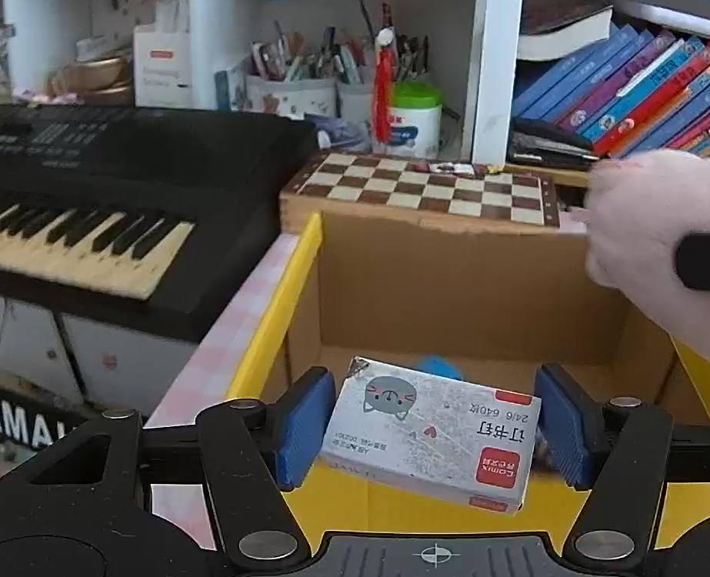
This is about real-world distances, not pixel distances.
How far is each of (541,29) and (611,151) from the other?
19.5 centimetres

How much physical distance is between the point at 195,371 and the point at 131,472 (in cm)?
35.6

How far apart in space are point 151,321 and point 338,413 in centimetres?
39.4

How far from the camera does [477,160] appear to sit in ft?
2.148

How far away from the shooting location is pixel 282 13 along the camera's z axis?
0.888 m

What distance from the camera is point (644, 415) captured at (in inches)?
3.55

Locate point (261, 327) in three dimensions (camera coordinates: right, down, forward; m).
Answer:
(-0.046, 0.019, 0.278)

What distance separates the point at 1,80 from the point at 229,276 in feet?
2.384

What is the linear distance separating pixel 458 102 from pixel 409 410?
2.561ft

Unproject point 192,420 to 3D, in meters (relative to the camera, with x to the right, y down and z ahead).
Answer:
(-0.113, 0.091, 0.378)

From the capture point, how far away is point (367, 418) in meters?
0.135

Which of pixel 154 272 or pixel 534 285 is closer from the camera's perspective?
pixel 534 285

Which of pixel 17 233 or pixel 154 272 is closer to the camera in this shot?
pixel 154 272

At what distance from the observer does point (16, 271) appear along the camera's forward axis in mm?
517

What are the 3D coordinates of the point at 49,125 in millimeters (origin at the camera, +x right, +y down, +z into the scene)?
(-453, -222, 729)

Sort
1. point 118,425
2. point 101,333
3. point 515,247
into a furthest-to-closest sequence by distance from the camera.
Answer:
point 101,333 → point 515,247 → point 118,425

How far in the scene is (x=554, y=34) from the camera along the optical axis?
0.592 m

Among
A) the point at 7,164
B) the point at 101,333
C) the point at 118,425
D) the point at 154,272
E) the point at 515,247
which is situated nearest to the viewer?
the point at 118,425

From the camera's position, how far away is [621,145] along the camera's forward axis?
0.679 m

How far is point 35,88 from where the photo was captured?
2.848ft

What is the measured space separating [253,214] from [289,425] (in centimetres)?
48.3

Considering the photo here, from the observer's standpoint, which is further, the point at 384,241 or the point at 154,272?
the point at 154,272

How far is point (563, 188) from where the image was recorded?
68.4 centimetres
